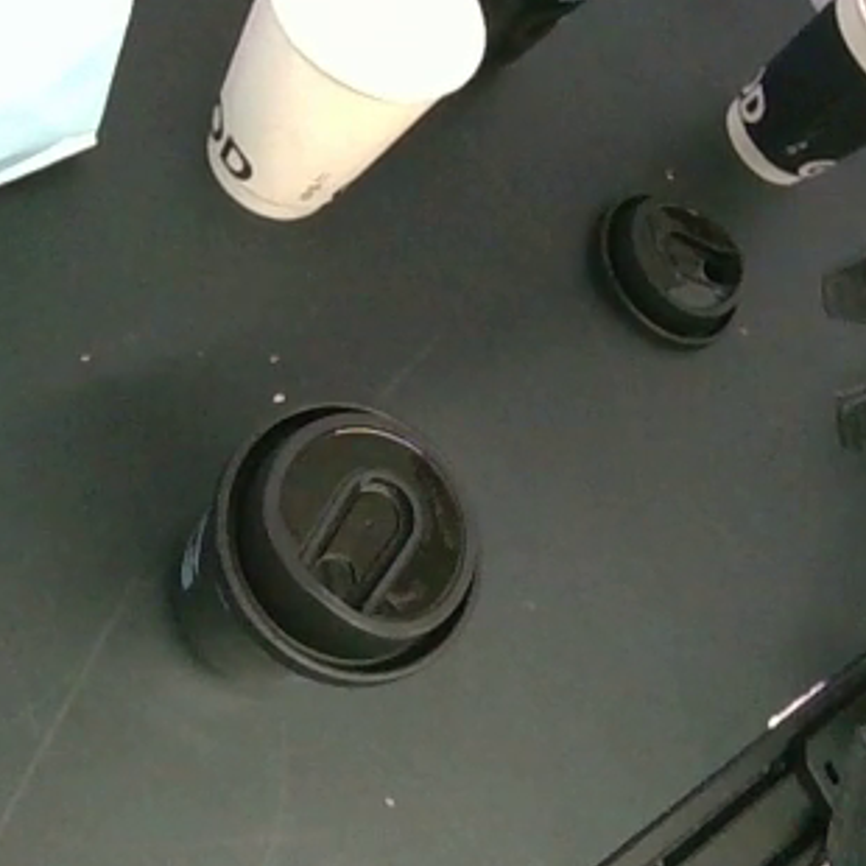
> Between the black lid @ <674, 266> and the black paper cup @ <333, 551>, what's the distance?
Roughly 31.2 cm in a straight line.
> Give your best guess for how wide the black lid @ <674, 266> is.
Looks like 8.2 cm.
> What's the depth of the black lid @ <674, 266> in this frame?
Roughly 55.6 cm from the viewpoint.
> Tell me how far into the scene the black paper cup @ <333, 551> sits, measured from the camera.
Close to 32.3 cm.
